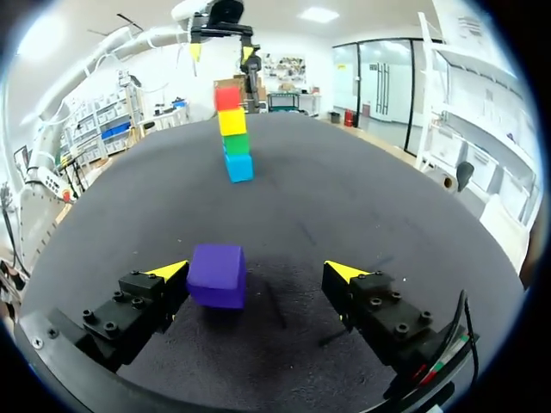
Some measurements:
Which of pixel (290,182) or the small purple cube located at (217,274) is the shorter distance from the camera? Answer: The small purple cube located at (217,274)
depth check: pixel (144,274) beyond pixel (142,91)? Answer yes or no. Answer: No
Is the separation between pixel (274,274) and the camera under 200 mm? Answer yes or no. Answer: Yes
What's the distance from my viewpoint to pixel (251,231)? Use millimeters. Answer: 157 mm
